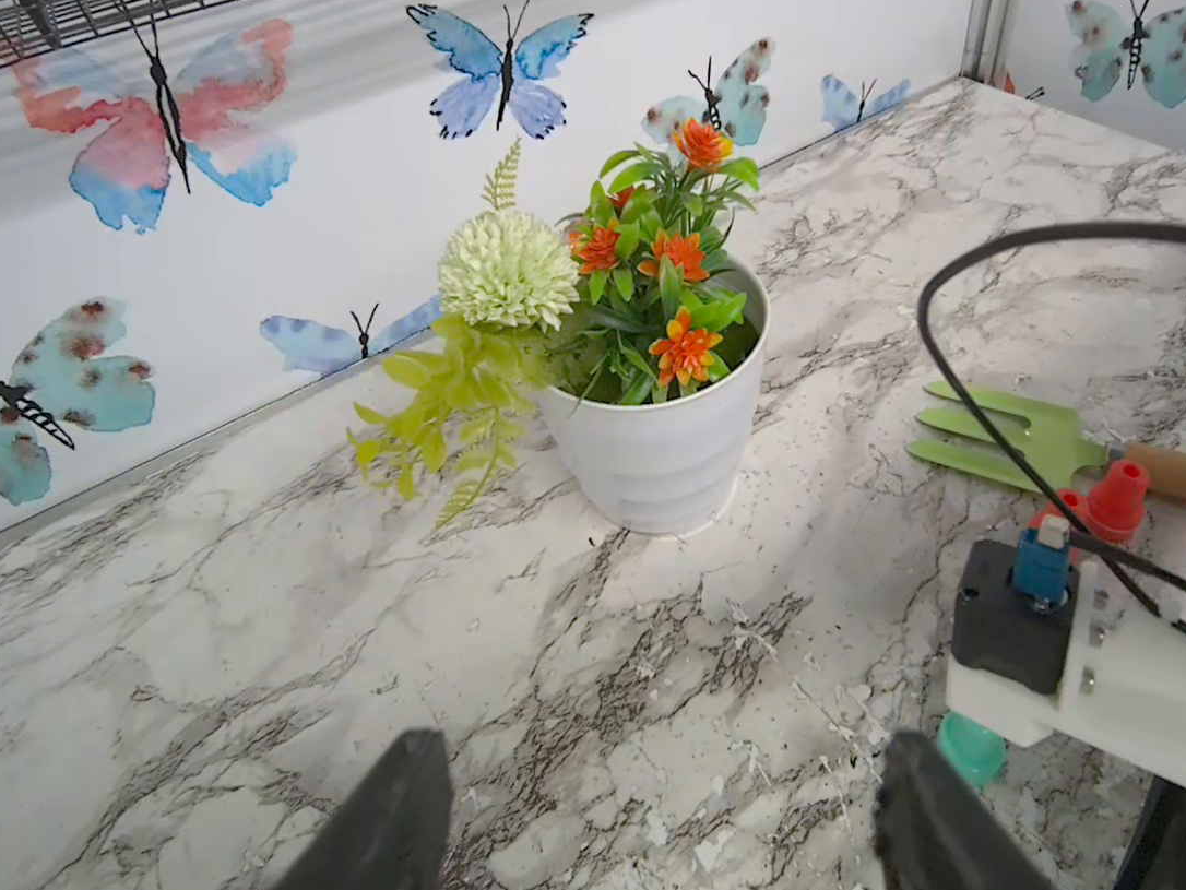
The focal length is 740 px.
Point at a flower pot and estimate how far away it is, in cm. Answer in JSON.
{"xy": [651, 459], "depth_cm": 35.2}
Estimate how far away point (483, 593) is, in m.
0.393
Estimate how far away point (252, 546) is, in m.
0.424
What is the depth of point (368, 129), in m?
0.497
